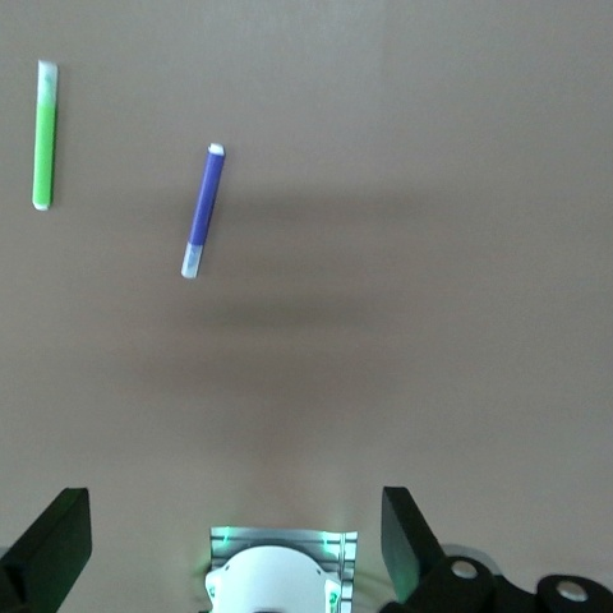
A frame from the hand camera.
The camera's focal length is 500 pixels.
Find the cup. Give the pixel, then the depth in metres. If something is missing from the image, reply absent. absent
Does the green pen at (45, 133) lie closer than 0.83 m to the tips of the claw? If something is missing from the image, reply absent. yes
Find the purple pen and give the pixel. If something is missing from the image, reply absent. (202, 211)
